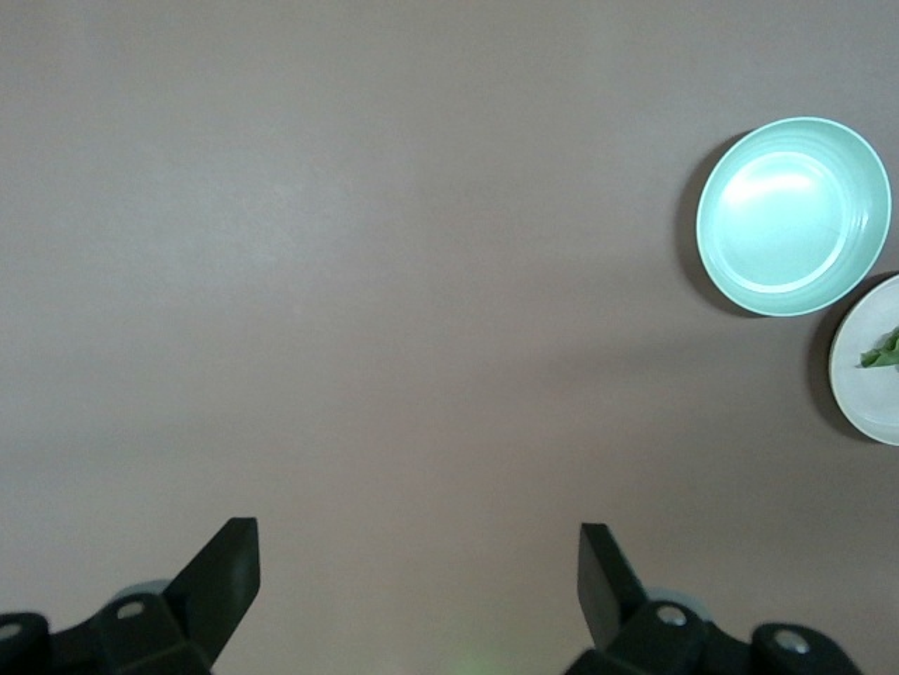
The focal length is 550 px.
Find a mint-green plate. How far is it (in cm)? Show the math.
Pixel: (794, 203)
Opposite edges: (794, 118), (794, 314)
Apparent size = 314 - 118 = 196 px
Physical size: about 19.7 cm
Depth = focal length * physical size / apparent size = 550 * 19.7 / 196 = 55.3 cm
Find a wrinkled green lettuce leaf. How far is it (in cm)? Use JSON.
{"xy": [875, 359], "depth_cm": 59.5}
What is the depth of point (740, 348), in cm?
60.2
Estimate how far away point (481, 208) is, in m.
0.57
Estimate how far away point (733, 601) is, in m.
0.66
